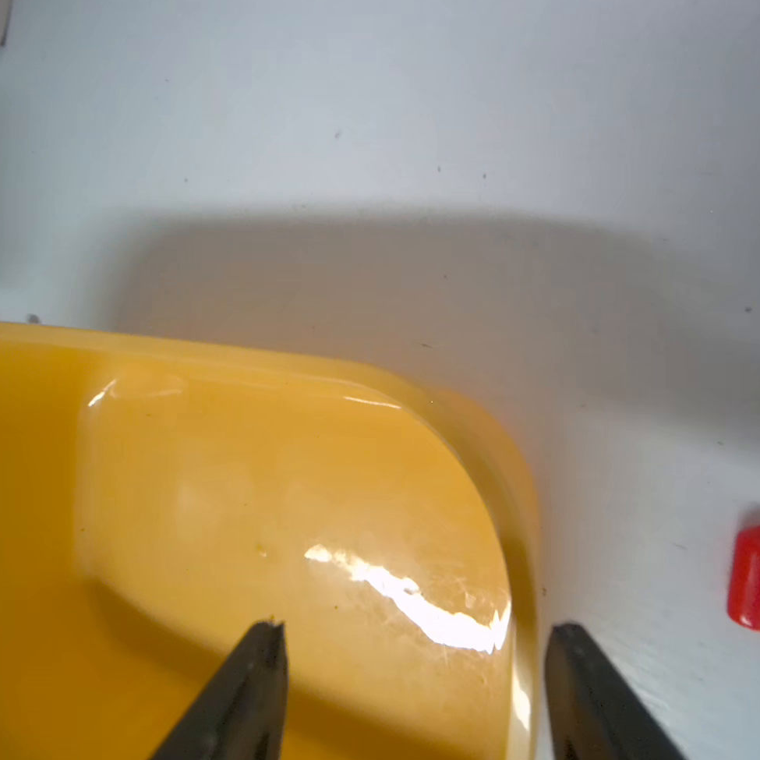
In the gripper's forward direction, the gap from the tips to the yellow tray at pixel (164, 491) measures 5 in.
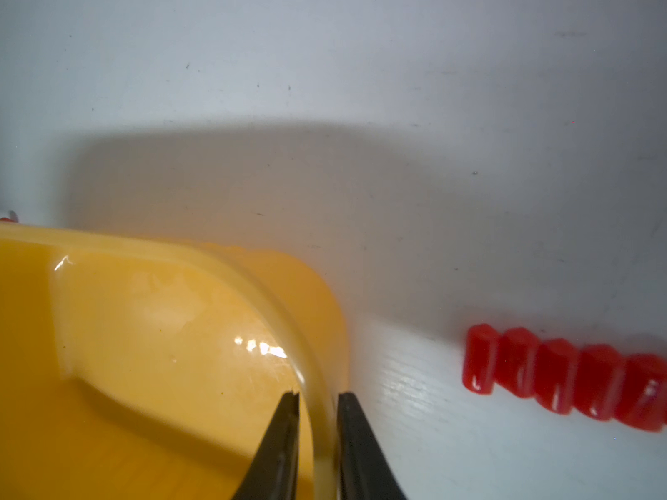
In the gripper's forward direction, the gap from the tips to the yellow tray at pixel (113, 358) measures 3 in.
